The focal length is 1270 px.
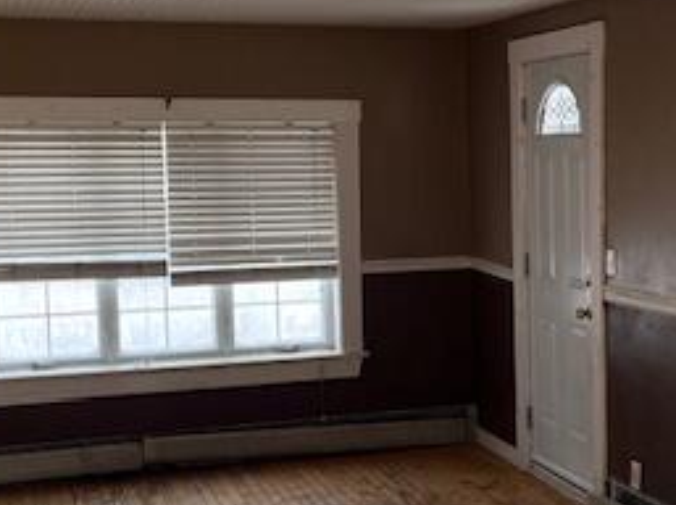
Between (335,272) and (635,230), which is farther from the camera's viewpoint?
(335,272)

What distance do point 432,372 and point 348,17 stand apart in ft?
6.99

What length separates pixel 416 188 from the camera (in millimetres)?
7445

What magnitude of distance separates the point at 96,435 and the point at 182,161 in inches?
60.9

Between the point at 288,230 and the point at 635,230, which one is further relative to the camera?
the point at 288,230

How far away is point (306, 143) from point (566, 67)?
5.86ft

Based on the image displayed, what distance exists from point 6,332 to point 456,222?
8.37 ft

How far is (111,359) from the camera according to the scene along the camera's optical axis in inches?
279

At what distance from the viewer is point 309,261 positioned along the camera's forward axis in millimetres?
7323

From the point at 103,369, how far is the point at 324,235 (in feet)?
4.62

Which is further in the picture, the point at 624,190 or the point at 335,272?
the point at 335,272

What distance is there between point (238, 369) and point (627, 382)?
2.47 meters

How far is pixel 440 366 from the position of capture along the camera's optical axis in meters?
7.51

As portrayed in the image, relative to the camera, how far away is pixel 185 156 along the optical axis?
708 cm

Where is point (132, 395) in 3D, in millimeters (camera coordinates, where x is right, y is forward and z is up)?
(-1095, 7093, -779)

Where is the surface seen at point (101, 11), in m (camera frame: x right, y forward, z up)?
(-1.14, 6.51, 1.18)

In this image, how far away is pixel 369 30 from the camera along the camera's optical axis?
7279 millimetres

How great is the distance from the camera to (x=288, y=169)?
7.25 m

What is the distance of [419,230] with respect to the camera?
748 centimetres

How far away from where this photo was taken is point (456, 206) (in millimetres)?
7511

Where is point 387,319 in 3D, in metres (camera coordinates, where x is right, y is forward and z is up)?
(0.29, 7.44, -0.39)
